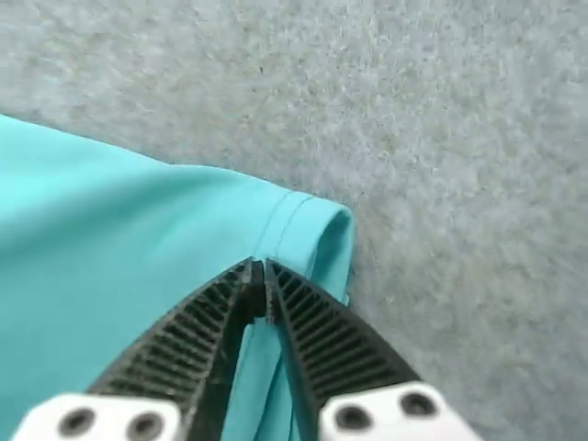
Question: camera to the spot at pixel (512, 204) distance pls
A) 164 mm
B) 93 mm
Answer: A

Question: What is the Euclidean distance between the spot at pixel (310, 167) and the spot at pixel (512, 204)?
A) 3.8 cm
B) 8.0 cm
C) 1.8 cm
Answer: B

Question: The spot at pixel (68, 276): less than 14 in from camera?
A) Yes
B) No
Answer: A

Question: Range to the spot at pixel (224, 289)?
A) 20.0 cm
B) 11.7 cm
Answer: B

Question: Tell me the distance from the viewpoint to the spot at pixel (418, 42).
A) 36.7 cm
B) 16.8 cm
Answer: B

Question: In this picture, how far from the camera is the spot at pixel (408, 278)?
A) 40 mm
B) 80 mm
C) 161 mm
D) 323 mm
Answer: C

